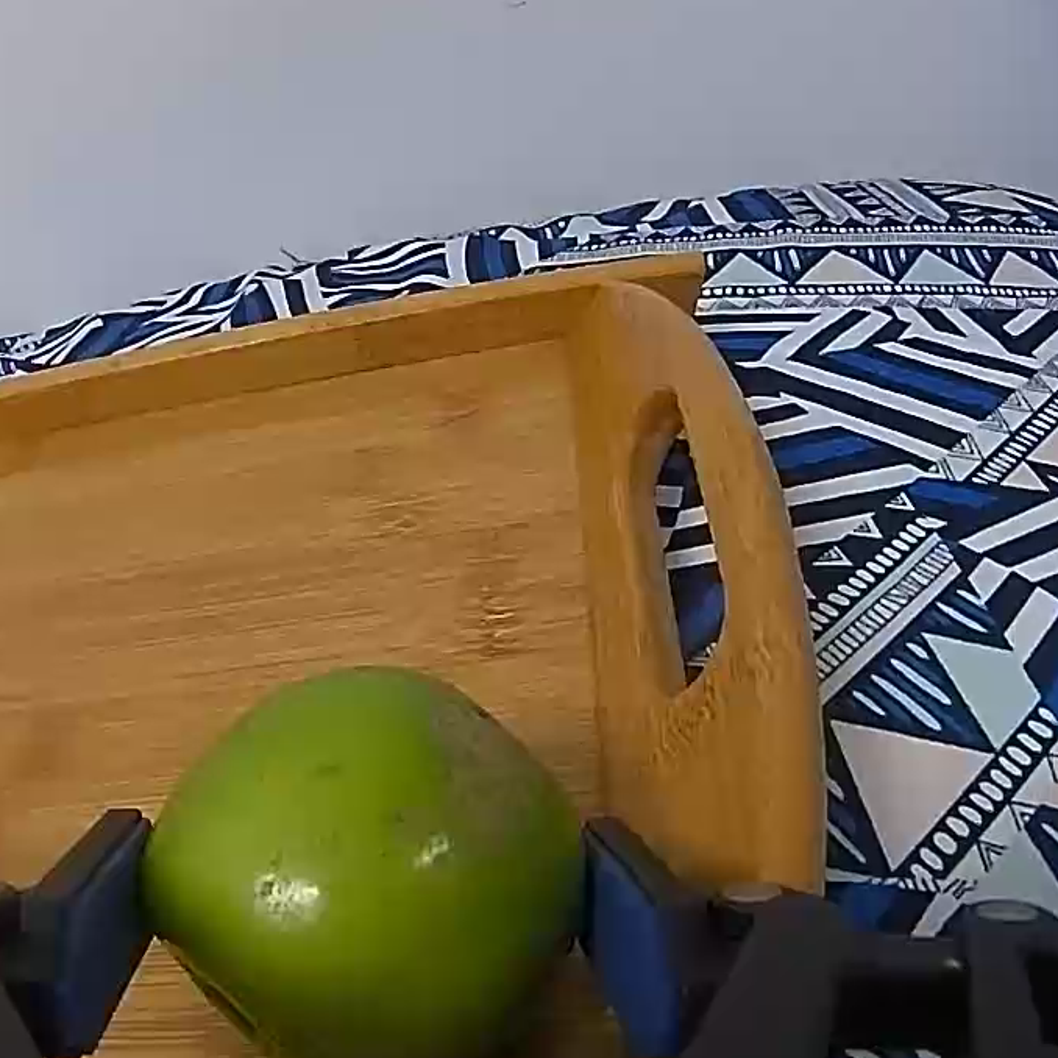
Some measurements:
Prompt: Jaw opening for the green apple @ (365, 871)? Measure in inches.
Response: 1.8

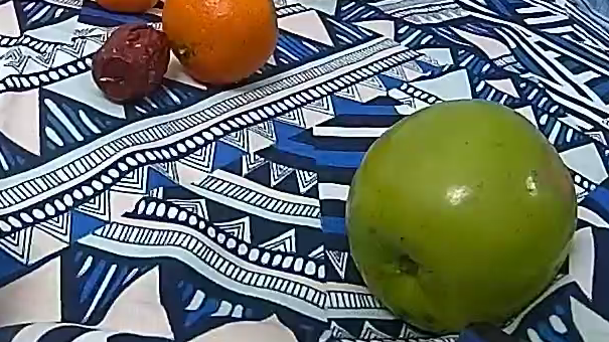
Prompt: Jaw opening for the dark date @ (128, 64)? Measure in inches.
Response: 1.1

